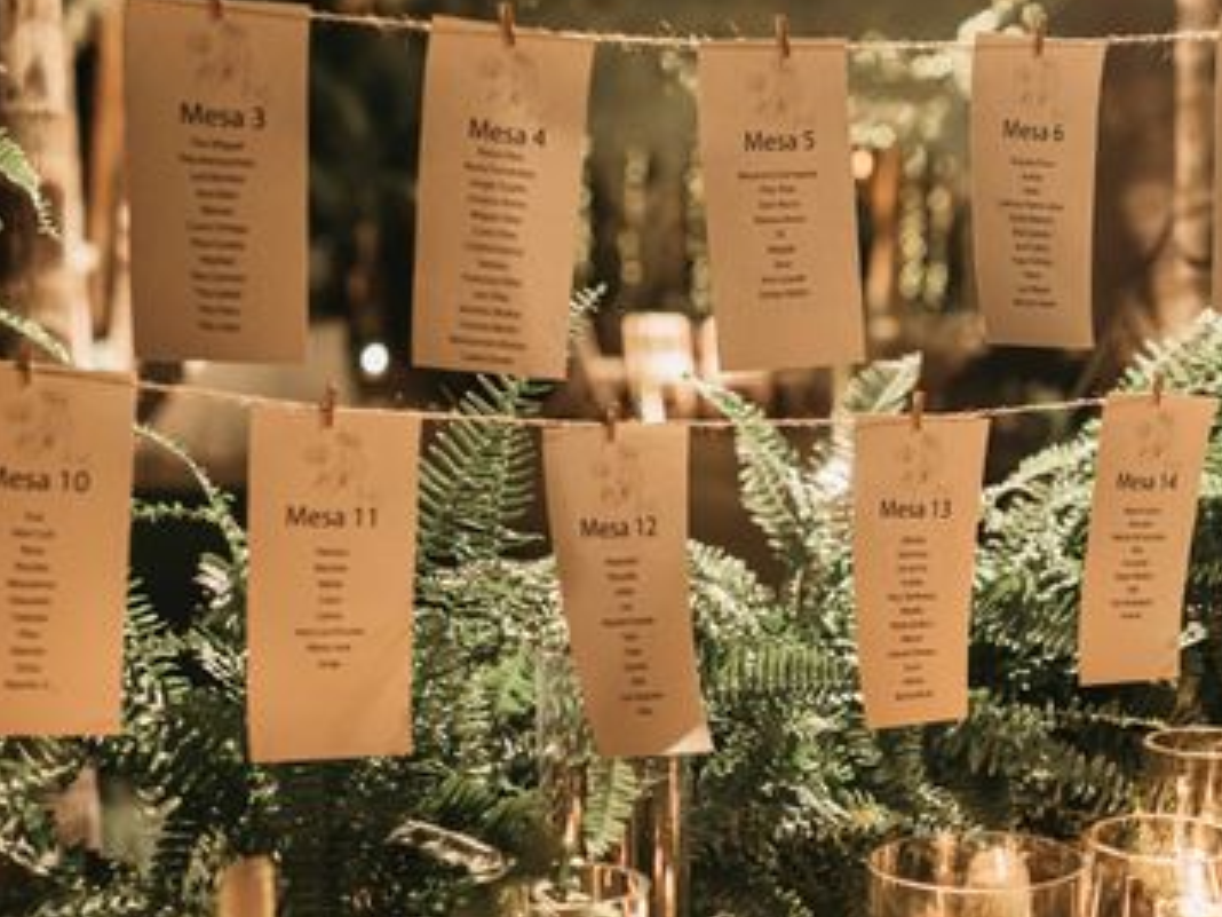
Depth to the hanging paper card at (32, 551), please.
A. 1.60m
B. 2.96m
A. 1.60m

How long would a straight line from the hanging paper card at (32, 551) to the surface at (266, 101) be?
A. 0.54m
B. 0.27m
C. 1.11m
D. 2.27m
B. 0.27m

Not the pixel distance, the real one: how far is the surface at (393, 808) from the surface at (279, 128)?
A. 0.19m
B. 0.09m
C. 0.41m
C. 0.41m

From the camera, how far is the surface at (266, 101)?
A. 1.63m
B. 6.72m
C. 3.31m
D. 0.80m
A. 1.63m

